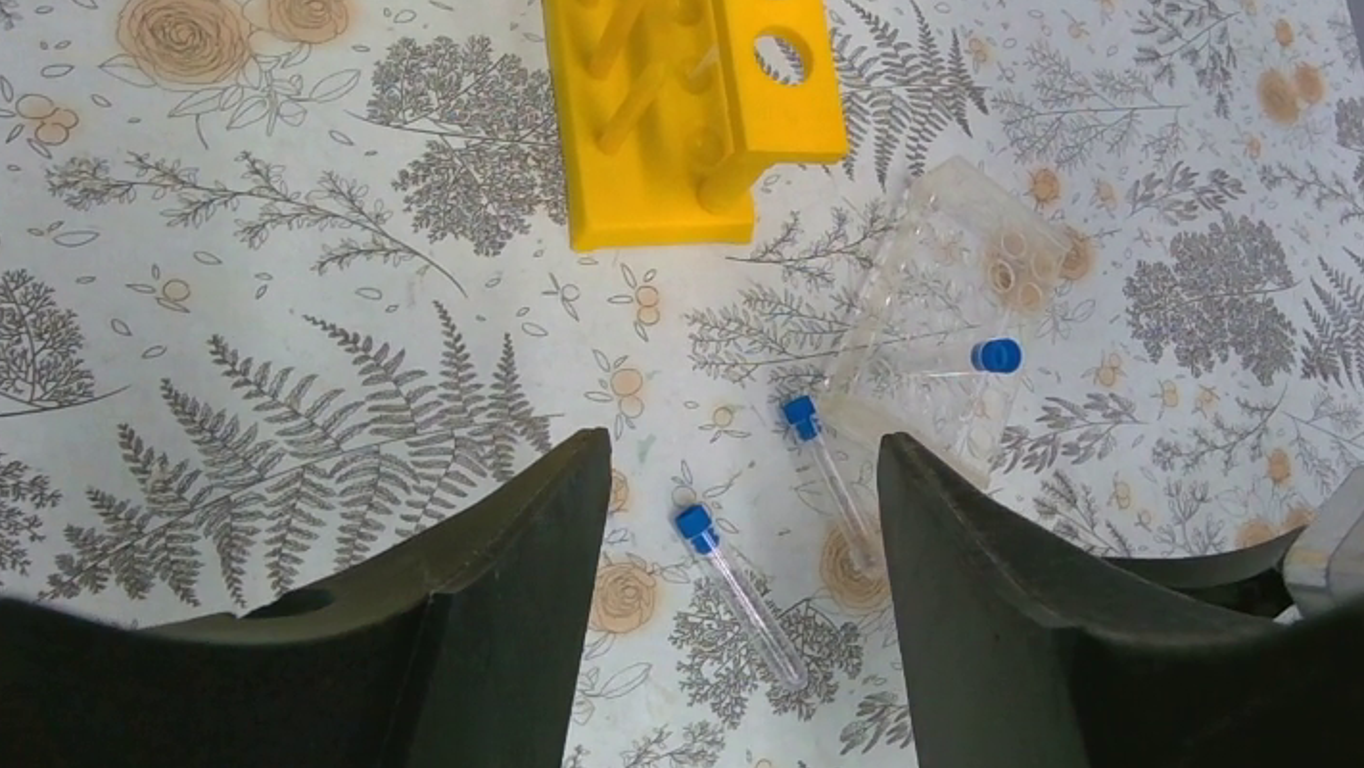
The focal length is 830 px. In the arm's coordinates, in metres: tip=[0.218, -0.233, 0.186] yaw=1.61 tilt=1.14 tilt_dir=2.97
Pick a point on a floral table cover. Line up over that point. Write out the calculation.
Floral table cover: pixel (282, 327)
Spot straight below the gripper: (552, 493)
Offset right in the image ≈ -0.096 m
Offset up in the image ≈ 0.055 m
Image right, in the arm's axes = (cos(yaw), sin(yaw)) = (cos(1.61), sin(1.61)) = (-0.039, 0.999)
Image up, in the arm's axes = (-sin(yaw), cos(yaw)) = (-0.999, -0.039)
Move = offset right × image right + offset up × image up = -0.096 × (-0.039, 0.999) + 0.055 × (-0.999, -0.039) = (-0.051, -0.098) m
New position = tip + move = (0.218, -0.233) + (-0.051, -0.098) = (0.167, -0.331) m
Distance to move = √((-0.051)² + (-0.098)²) = 0.110 m
Already lined up (within 0.02 m)? 0.110 ≥ 0.02, so no
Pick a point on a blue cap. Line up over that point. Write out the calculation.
Blue cap: pixel (994, 356)
Spot straight below the gripper: (552, 493)
Offset right in the image ≈ 0.141 m
Offset up in the image ≈ 0.049 m
Image right, in the arm's axes = (cos(yaw), sin(yaw)) = (cos(1.61), sin(1.61)) = (-0.039, 0.999)
Image up, in the arm's axes = (-sin(yaw), cos(yaw)) = (-0.999, -0.039)
Move = offset right × image right + offset up × image up = 0.141 × (-0.039, 0.999) + 0.049 × (-0.999, -0.039) = (-0.054, 0.139) m
New position = tip + move = (0.218, -0.233) + (-0.054, 0.139) = (0.164, -0.094) m
Distance to move = √((-0.054)² + 0.139²) = 0.149 m
Already lined up (within 0.02 m)? 0.149 ≥ 0.02, so no
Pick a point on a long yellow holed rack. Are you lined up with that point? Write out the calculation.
Long yellow holed rack: pixel (678, 118)
Spot straight below the gripper: (552, 493)
Offset right in the image ≈ 0.040 m
Offset up in the image ≈ 0.155 m
Image right, in the arm's axes = (cos(yaw), sin(yaw)) = (cos(1.61), sin(1.61)) = (-0.039, 0.999)
Image up, in the arm's axes = (-sin(yaw), cos(yaw)) = (-0.999, -0.039)
Move = offset right × image right + offset up × image up = 0.040 × (-0.039, 0.999) + 0.155 × (-0.999, -0.039) = (-0.156, 0.034) m
New position = tip + move = (0.218, -0.233) + (-0.156, 0.034) = (0.062, -0.199) m
Distance to move = √((-0.156)² + 0.034²) = 0.160 m
Lined up (within 0.02 m)? 0.160 ≥ 0.02, so no
